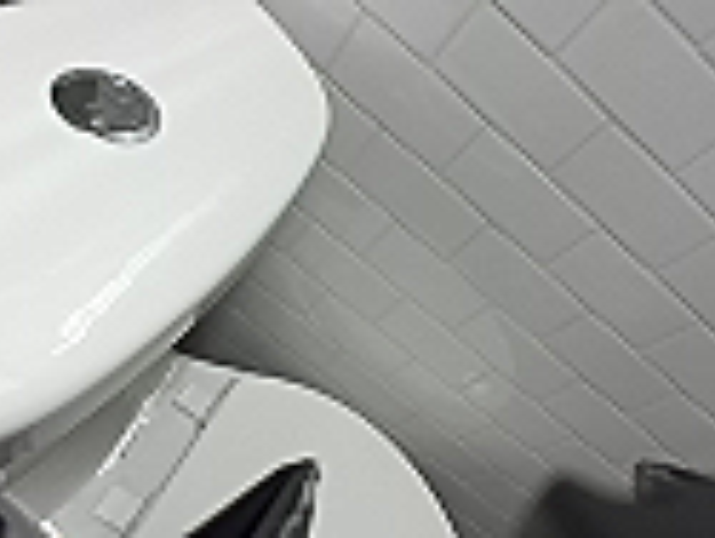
the spot at (660, 208) vs the flush button located at (105, 105) nearer: The flush button located at (105, 105).
the closed lid located at (357, 472) depth (from camera): 68.3 cm.
range to the spot at (265, 82): 47.1 cm.
the spot at (151, 460) depth value: 60.7 cm.
the spot at (254, 48) camera range: 48.0 cm.
the spot at (94, 351) camera depth: 33.0 cm.
